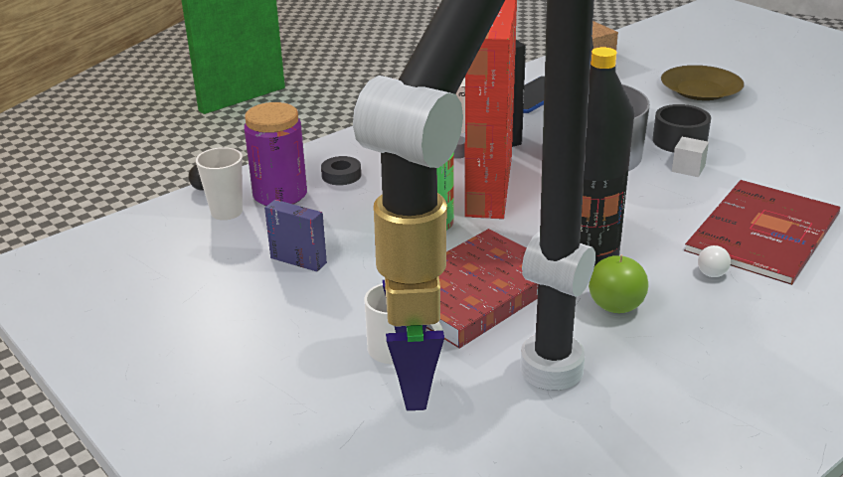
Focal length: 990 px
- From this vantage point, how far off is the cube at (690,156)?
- 157 cm
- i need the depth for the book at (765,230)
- 142 cm
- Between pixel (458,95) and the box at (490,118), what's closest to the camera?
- the box at (490,118)
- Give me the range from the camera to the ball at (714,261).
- 132 cm
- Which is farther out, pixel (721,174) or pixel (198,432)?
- pixel (721,174)
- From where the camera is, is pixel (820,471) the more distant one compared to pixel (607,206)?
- no
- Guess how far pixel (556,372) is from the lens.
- 114 cm
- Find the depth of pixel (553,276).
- 108 cm
